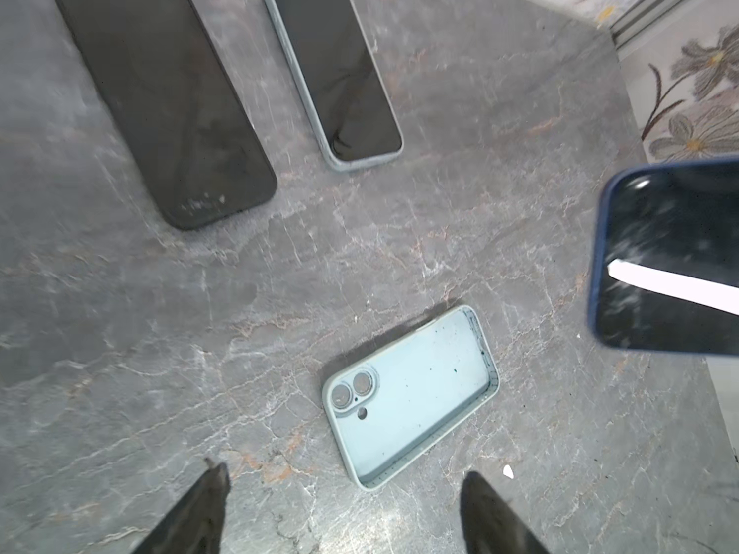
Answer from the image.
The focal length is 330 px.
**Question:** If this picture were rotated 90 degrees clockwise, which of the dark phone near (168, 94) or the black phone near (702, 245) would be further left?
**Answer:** the black phone

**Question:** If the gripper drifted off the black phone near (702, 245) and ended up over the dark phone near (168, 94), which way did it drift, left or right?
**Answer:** left

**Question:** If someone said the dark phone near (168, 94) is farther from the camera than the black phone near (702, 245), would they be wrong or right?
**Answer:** right

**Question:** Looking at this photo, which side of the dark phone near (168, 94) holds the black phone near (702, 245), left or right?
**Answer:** right

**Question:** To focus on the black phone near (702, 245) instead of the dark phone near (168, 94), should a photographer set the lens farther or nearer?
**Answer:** nearer

